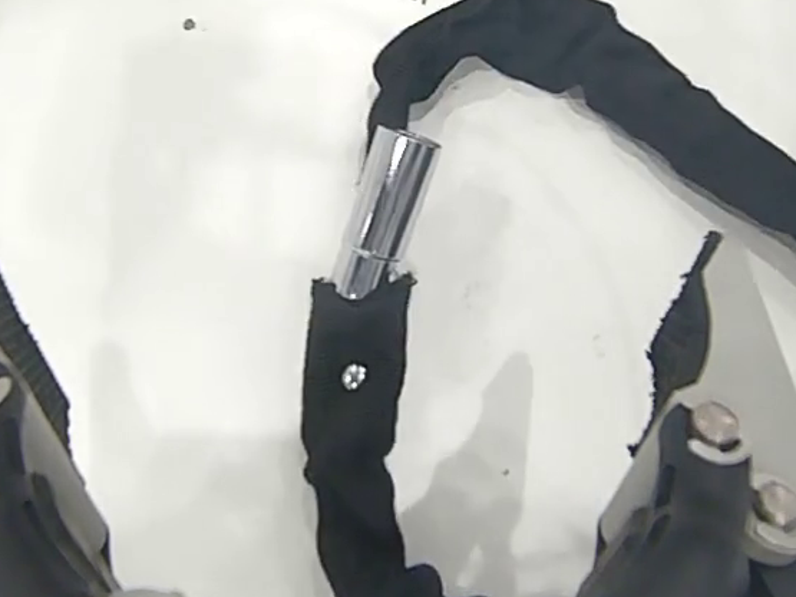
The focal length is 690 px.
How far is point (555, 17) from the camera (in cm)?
23.1
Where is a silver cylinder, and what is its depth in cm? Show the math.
Location: (402, 161)
Endpoints: (354, 298), (409, 133)
Size in the image = sqrt((409 - 354)^2 + (298 - 133)^2) = 174 px
Actual size ≈ 4.7 cm
Distance from the camera = focal length * actual size / size in the image = 690 * 4.7 / 174 = 18.6 cm
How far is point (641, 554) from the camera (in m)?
0.073
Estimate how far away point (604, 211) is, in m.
0.227
